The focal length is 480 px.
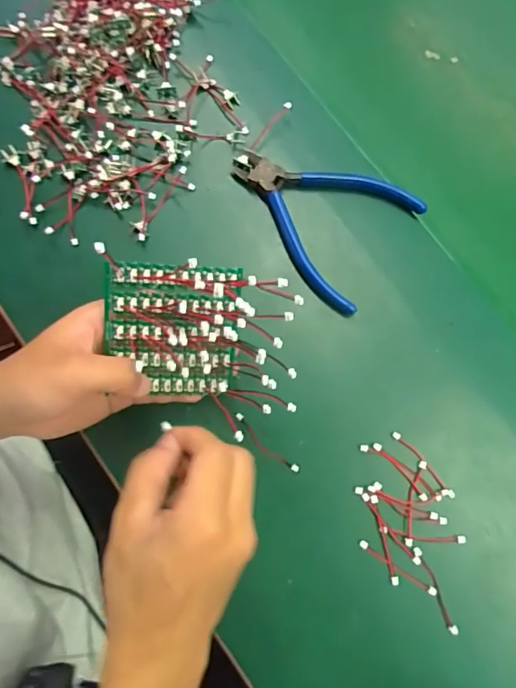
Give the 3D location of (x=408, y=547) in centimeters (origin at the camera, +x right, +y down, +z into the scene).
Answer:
(10.2, 13.8, 32.9)

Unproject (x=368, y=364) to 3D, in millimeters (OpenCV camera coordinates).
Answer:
(82, 15, 358)

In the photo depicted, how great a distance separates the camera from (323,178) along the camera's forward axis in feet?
1.215

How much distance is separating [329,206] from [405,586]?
278 mm

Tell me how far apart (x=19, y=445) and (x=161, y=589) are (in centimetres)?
29.0

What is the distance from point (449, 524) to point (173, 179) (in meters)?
0.322

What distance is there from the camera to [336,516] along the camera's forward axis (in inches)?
13.14

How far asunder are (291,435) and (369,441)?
2.17 inches

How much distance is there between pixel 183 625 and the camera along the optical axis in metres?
0.238

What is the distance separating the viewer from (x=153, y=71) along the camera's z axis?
392 millimetres

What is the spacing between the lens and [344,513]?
1.095 feet

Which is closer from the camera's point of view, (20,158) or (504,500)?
(504,500)

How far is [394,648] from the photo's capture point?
31.9cm

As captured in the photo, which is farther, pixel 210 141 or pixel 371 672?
pixel 210 141

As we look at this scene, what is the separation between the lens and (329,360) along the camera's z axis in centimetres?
35.9

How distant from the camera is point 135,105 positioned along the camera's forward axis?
0.387 m

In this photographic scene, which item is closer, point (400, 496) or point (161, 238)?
point (400, 496)

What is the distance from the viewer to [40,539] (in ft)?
1.408

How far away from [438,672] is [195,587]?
195mm

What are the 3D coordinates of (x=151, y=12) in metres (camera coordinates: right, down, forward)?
(-0.085, -0.266, 0.389)

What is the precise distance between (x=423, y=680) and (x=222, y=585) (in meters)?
0.176

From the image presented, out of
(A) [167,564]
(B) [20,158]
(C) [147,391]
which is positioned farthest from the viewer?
(B) [20,158]

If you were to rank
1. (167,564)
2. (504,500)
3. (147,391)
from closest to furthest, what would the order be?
(167,564), (147,391), (504,500)
